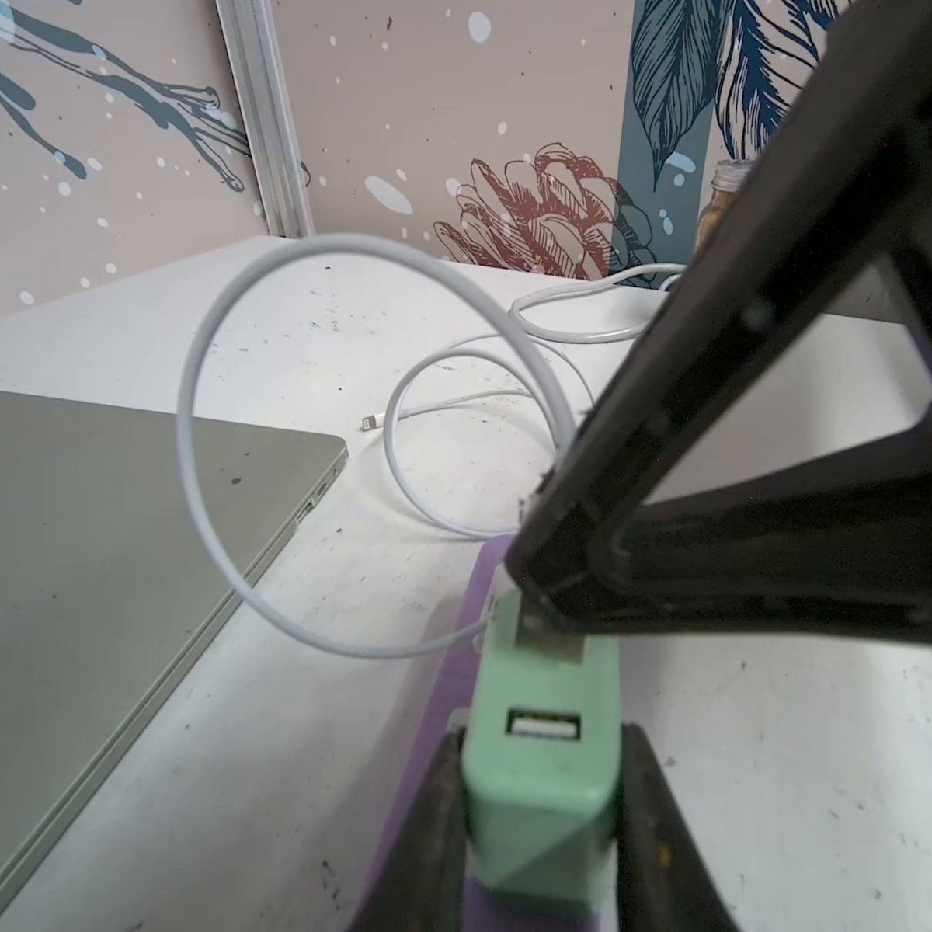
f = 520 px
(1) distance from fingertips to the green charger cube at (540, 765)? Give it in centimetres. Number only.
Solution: 2.0
